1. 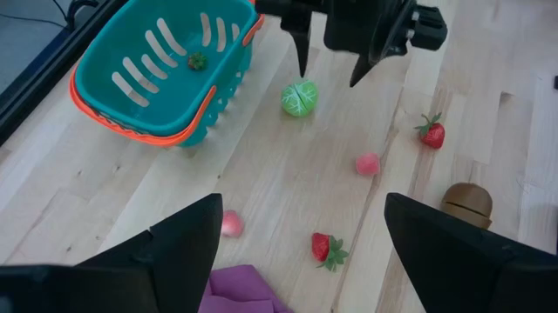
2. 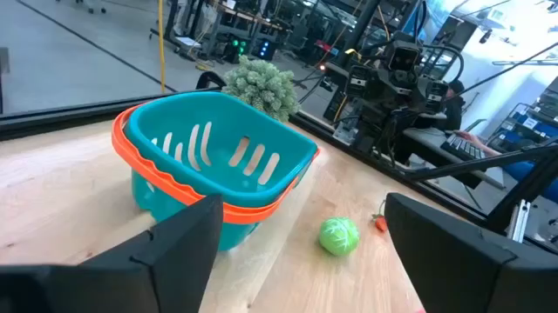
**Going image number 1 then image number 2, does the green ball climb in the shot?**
no

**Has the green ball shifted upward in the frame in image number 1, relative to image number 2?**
yes

